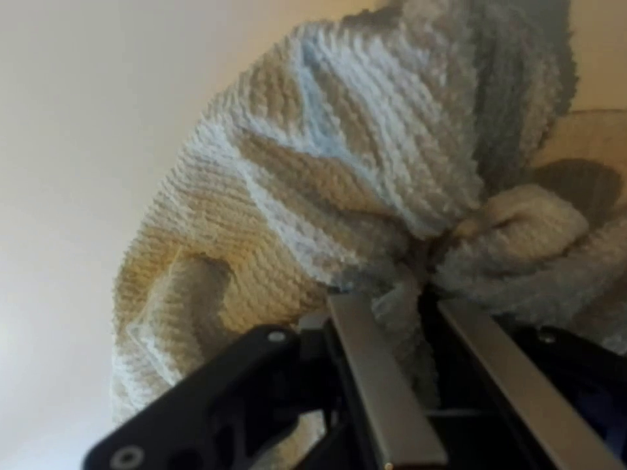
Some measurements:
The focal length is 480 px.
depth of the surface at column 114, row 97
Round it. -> 19 cm
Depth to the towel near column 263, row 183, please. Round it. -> 13 cm
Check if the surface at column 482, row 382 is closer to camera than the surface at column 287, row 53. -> yes
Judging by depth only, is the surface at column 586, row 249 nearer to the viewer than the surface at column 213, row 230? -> yes
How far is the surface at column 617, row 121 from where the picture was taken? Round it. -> 13 cm
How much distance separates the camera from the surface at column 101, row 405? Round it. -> 28 cm
